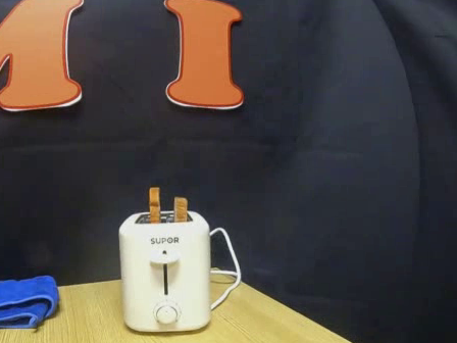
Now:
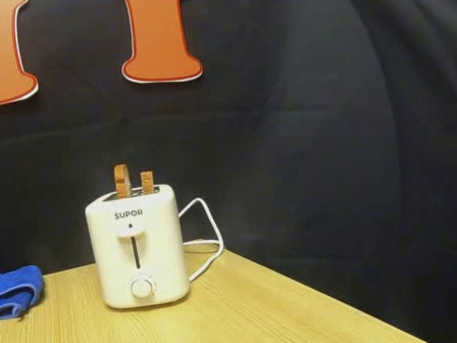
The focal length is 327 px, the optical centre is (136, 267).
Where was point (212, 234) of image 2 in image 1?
[231, 265]
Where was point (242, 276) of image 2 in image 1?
[257, 309]
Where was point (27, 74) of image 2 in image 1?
[71, 80]
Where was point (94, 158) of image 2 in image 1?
[125, 176]
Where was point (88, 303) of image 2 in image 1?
[105, 321]
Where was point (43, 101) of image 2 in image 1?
[83, 111]
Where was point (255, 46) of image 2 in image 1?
[296, 81]
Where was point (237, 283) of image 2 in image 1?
[253, 316]
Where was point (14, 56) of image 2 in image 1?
[61, 60]
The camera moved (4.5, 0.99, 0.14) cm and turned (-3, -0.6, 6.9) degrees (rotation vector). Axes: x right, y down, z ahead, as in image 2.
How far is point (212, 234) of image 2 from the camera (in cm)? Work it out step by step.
Same point in image 1: (231, 265)
Lens distortion: too large to triangulate
Depth ≈ 76.1 cm
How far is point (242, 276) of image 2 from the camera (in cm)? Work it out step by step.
Same point in image 1: (257, 309)
Lens distortion: too large to triangulate
Depth ≈ 52.3 cm
